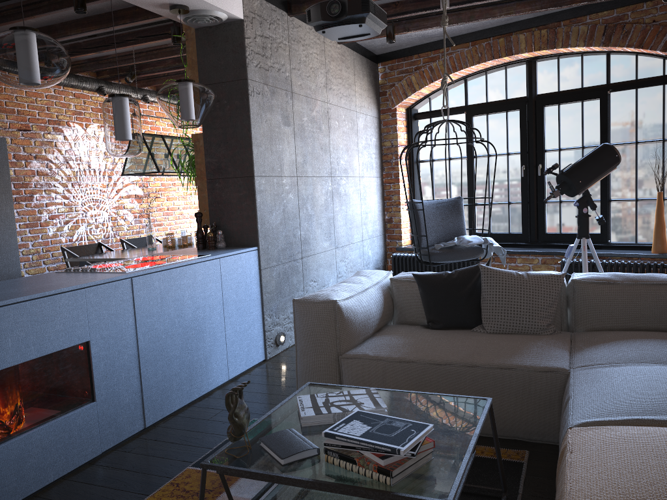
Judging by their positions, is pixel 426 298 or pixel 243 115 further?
pixel 243 115

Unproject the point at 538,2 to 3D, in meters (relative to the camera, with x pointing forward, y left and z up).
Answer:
(4.80, -1.70, 2.09)

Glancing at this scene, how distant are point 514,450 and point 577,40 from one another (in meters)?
4.09

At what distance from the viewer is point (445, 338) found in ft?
10.0

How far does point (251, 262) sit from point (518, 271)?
120 inches

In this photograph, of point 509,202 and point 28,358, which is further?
point 509,202

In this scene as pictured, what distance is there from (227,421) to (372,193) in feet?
12.4

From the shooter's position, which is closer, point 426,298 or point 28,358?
point 28,358

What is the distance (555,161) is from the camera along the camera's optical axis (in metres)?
40.9

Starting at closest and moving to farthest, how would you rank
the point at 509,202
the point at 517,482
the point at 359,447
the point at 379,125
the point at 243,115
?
the point at 359,447 → the point at 517,482 → the point at 243,115 → the point at 509,202 → the point at 379,125

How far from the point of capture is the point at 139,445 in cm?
287

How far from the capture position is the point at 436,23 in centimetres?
514

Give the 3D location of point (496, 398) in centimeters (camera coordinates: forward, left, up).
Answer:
(268, -76, -67)

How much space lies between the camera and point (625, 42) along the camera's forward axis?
4.95 metres

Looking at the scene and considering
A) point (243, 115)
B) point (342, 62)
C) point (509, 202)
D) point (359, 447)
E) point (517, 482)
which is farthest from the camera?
point (509, 202)

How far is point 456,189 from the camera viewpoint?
142 feet

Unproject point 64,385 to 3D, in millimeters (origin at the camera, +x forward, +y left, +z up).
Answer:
(2595, 1210, -590)

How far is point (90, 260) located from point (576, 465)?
4.45 meters

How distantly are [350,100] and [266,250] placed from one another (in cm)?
230

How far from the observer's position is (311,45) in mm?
4964

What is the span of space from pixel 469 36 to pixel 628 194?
3811 cm

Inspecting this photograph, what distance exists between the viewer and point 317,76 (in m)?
5.08

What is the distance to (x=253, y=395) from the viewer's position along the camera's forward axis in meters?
3.51
